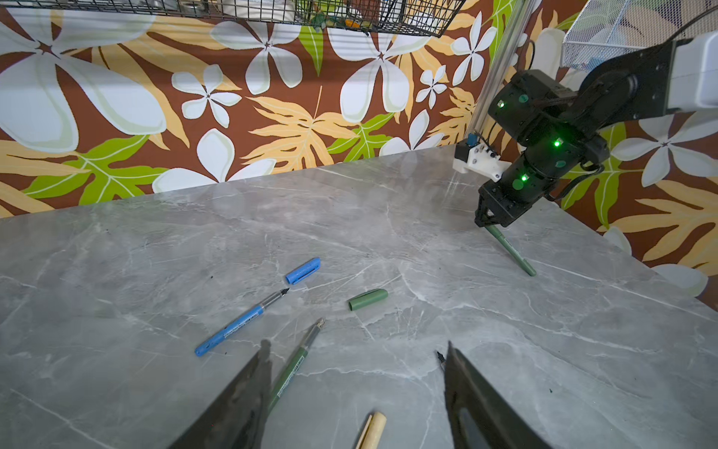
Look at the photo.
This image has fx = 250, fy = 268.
Left/right offset of the tan cap at pixel (374, 427) with respect to the end effector? Measure in mm. No need to be exact. Use a full sentence. In the left-right direction, the tan cap at pixel (374, 427) is displaced from the claw by 17 mm to the right.
How far do I shift left or right to line up with the blue pen? Measure in mm. No need to be exact. Use a full sentence. The sideways correction needed to align the end effector with the blue pen is 142 mm to the left.
How far do I need to slide sideways to line up with the blue cap at pixel (303, 270)? Measure in mm. No need to be exact. Use a full sentence. Relative to the jaws, the side-to-side position of the blue cap at pixel (303, 270) is 79 mm to the left.
What's the along-axis gap between the gripper tips and the green cap at pixel (369, 300)? Measure in mm. No need to be exact. Use a full sentence. The forward offset of the green cap at pixel (369, 300) from the gripper's fingertips along the tool axis is 206 mm.
From the camera, how far is the blue cap at pixel (303, 270)? Measure in mm. No need to be exact. Use a full sentence. The blue cap at pixel (303, 270) appears at a camera distance of 374 mm.
Give the along-axis distance from the fingertip plane to the tan cap at pixel (374, 427). Measure in mm. No need to be exact. Use a full sentence. The remaining forward travel before the fingers are even with the tan cap at pixel (374, 427) is 75 mm.
